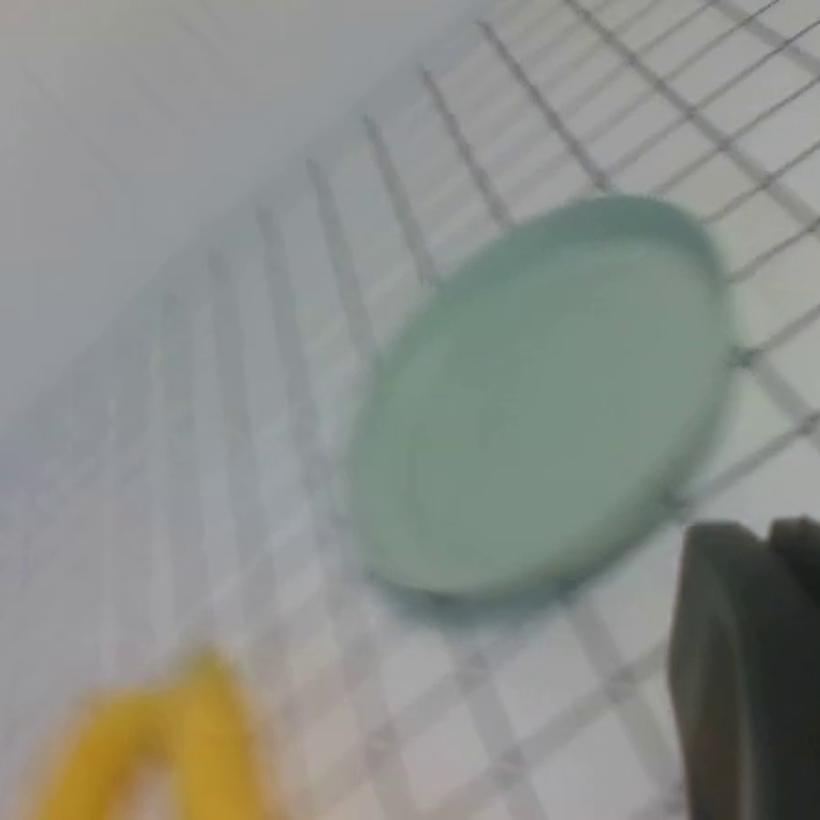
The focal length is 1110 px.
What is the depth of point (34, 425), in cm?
85.5
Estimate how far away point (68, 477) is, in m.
0.744
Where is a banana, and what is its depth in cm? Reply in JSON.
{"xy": [151, 747], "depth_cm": 49.6}
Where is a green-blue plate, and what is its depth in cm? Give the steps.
Pixel: (546, 399)
Opposite edges: (361, 547), (723, 272)
Size in pixels = sqrt((723 - 361)**2 + (547 - 272)**2) = 455 px
Physical size ~ 17.3 cm
Depth = focal length * physical size / size in pixels = 1110 * 17.3 / 455 = 42.2 cm
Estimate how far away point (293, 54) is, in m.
0.719
